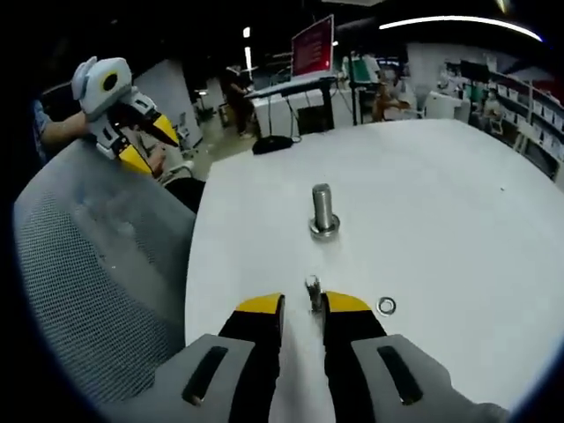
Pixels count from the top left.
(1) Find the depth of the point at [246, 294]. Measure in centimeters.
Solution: 18.2
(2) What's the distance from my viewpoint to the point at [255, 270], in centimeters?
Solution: 20.6
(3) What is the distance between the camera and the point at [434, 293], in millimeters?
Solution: 139
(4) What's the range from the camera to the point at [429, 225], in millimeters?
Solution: 207
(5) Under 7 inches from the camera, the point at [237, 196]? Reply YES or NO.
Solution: NO
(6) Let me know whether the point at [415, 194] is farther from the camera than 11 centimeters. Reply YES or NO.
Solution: YES
